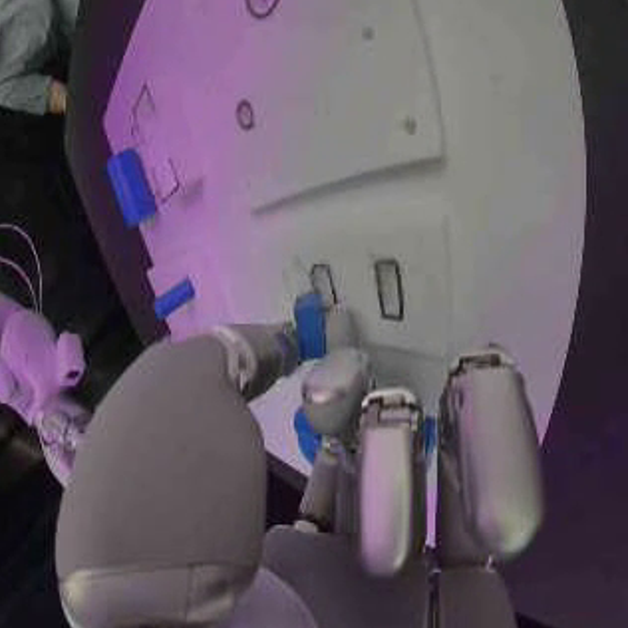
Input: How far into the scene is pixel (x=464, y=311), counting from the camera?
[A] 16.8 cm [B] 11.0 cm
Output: B
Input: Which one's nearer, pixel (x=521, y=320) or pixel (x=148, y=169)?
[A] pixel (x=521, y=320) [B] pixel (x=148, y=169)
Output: A
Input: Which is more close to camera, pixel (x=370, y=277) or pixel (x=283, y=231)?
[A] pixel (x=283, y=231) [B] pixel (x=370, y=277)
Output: B
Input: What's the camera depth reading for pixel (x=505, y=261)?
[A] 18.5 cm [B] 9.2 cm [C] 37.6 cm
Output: B
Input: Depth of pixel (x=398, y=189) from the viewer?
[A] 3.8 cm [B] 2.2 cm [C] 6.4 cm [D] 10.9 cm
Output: D
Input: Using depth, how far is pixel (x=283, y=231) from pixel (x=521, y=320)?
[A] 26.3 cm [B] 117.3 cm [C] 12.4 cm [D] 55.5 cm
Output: C
